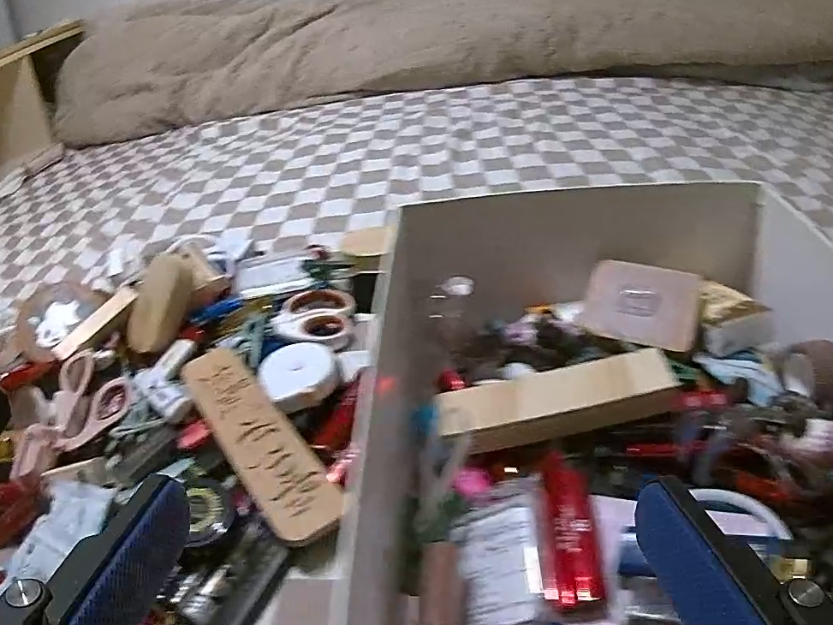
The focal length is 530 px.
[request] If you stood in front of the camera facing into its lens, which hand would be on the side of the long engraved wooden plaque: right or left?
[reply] right
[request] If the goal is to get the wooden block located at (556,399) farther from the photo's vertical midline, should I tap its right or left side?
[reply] left
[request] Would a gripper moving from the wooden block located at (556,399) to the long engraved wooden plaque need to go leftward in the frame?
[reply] yes
